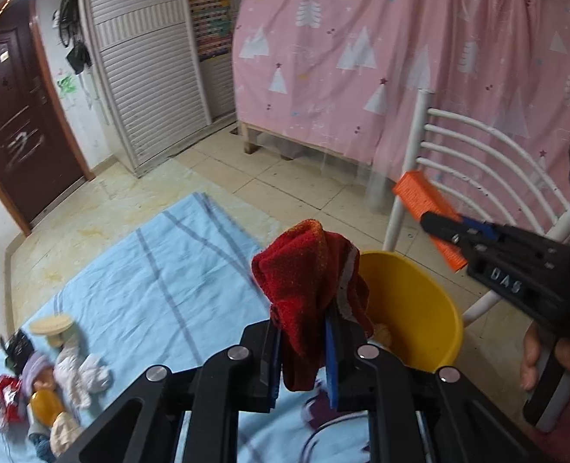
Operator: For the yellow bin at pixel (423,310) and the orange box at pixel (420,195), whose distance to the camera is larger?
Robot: The yellow bin
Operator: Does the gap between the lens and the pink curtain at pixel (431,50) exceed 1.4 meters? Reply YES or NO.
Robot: NO
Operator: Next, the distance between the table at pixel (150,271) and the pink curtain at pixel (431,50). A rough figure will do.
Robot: 117 centimeters
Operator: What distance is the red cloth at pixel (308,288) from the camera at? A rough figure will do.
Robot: 10 centimeters
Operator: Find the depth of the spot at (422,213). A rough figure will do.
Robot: 19 centimeters
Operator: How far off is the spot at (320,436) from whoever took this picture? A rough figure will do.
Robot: 16 centimeters
